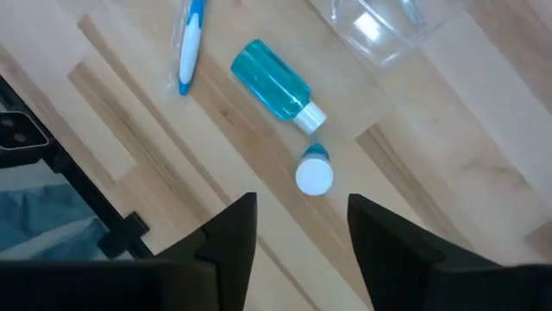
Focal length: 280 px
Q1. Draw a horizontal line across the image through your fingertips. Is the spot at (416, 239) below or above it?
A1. The spot at (416, 239) appears below the fingertips in the image.

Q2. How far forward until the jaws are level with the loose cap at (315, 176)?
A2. Roughly 5.3 centimeters.

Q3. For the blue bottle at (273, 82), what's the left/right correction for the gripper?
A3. For the blue bottle at (273, 82): 1.3 centimeters to the left.

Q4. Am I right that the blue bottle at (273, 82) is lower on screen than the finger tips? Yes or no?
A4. No.

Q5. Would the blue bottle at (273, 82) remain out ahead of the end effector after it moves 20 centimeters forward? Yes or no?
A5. no

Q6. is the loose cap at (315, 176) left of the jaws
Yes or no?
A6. no

